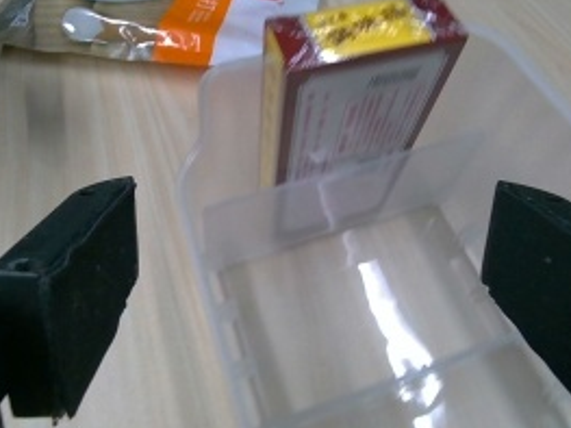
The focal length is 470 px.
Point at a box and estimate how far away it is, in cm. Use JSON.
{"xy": [361, 57], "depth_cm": 13.9}
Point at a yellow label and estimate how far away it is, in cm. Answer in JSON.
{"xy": [381, 24], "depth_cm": 14.4}
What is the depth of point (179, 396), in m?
0.200
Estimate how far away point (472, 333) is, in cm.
21.7
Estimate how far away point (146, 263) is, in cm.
23.1
